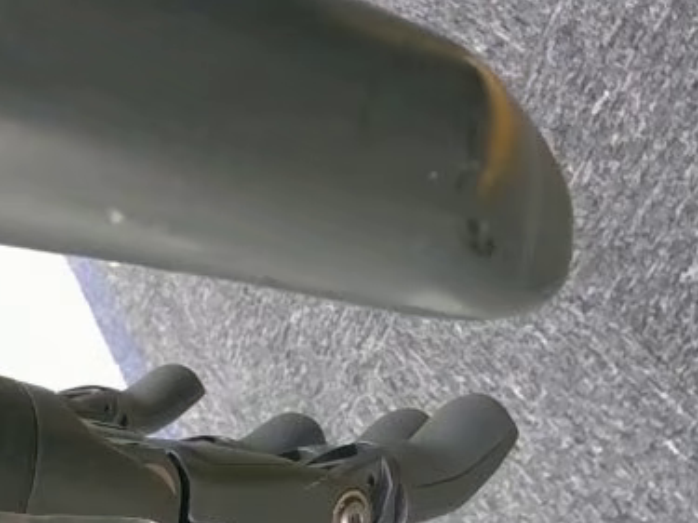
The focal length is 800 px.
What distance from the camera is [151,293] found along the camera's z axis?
4.607 feet

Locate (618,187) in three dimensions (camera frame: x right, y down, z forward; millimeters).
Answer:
(220, -62, 677)

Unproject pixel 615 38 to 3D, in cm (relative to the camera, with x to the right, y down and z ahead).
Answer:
(21.2, -18.0, 65.5)

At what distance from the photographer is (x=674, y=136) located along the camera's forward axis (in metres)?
0.633

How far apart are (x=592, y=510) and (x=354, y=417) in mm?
329

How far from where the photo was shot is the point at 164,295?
4.460 ft

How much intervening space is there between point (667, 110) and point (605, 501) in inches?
13.67

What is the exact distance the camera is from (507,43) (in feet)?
2.422

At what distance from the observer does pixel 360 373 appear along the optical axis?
0.980m

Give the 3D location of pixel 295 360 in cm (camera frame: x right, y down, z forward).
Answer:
(-7.5, 13.2, 108.3)

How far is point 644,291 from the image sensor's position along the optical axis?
676 millimetres

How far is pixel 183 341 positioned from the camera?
1.327 metres

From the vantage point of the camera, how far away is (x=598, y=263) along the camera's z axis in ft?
2.316

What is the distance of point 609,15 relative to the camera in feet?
2.151
